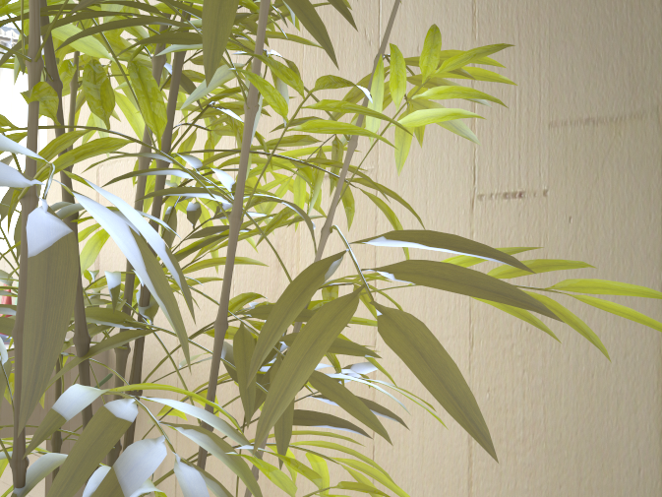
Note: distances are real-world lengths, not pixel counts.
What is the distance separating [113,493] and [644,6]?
0.78m

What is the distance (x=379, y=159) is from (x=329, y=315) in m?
0.79

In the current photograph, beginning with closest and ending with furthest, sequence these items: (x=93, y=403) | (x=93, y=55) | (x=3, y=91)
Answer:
(x=93, y=55)
(x=93, y=403)
(x=3, y=91)

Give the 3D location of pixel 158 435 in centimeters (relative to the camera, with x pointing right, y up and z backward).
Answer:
(-34, -37, -172)

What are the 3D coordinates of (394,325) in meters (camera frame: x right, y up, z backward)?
(0.04, -0.04, -0.48)

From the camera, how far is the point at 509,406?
107 centimetres

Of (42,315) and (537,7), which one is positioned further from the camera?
(537,7)

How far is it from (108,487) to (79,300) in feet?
0.88

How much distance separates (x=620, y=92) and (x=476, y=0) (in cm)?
26

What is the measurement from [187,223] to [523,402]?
0.82 m

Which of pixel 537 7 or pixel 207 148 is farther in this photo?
pixel 537 7

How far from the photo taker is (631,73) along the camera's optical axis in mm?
957

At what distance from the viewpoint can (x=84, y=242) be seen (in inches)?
78.7

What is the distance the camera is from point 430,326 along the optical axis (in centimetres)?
117

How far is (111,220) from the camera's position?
42cm

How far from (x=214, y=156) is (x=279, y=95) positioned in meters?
0.26

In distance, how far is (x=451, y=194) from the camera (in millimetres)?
1154

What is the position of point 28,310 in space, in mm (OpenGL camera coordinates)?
(-117, -24, -338)

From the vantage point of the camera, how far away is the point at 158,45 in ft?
2.58

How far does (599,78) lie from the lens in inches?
38.9

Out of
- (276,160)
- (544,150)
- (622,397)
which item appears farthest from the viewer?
(544,150)

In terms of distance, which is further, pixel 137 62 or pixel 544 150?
pixel 544 150

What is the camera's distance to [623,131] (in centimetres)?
96
